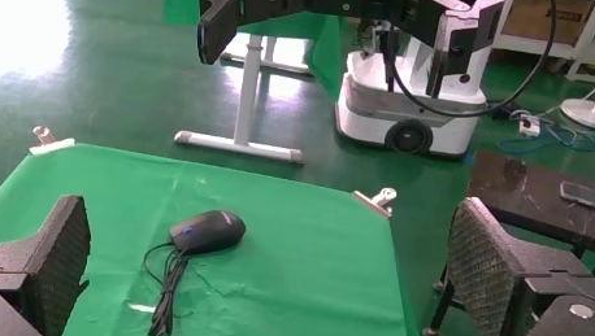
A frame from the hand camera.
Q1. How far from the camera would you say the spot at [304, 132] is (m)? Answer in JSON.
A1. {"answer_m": 2.451}

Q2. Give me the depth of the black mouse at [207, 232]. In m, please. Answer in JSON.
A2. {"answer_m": 0.734}

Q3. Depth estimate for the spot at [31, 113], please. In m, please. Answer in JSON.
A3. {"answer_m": 2.244}

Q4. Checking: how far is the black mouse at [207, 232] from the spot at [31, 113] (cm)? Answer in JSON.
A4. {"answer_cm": 182.9}

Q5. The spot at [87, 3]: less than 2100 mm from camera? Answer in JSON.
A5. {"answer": false}

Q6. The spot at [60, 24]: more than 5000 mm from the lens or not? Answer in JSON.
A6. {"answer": false}

